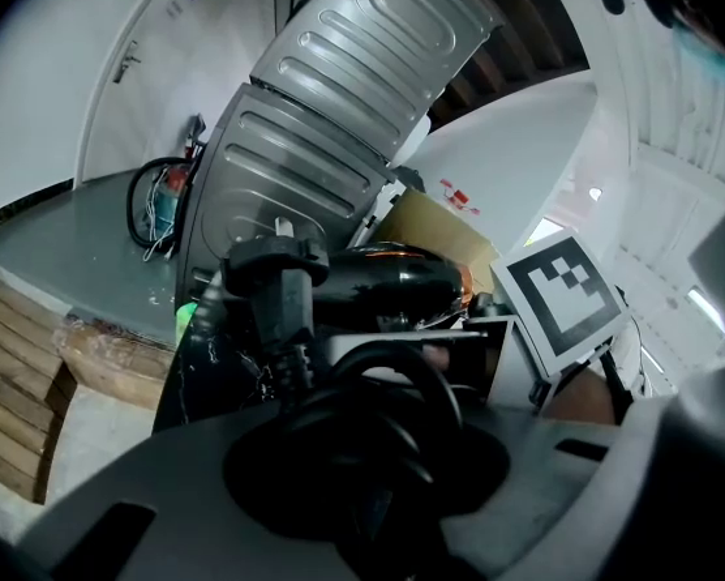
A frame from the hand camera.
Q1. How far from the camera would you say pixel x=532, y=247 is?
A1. Depth: 3.4in.

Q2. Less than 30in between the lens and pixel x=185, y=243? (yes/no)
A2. yes

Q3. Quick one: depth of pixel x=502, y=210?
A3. It's roughly 38.7in from the lens.

